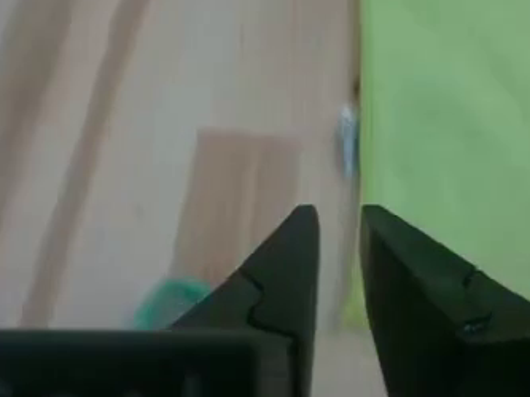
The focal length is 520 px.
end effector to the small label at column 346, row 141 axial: 8.1 cm
